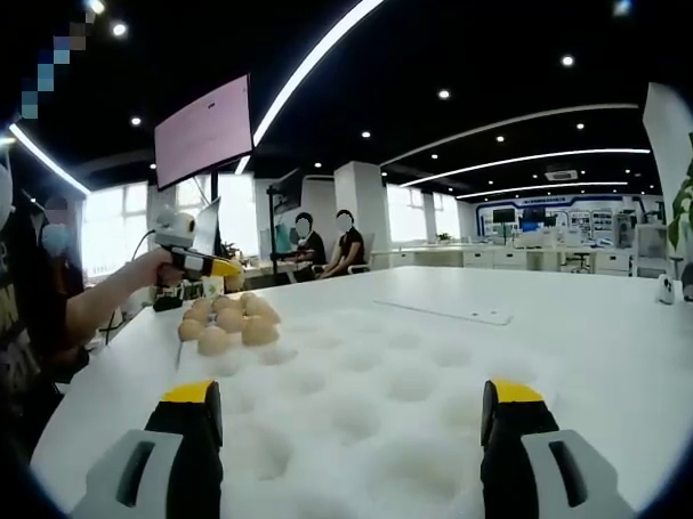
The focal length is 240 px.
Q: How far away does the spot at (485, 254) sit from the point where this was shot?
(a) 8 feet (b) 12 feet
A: (a) 8 feet
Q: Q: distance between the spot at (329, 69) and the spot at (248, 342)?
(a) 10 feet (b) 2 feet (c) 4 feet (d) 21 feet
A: (a) 10 feet
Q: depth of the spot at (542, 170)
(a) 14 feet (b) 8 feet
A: (a) 14 feet
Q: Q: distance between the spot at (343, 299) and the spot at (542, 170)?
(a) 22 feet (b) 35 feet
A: (a) 22 feet
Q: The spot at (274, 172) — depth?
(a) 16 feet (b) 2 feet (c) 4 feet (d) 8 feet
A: (a) 16 feet
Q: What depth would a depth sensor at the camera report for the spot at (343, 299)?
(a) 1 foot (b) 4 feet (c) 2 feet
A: (c) 2 feet
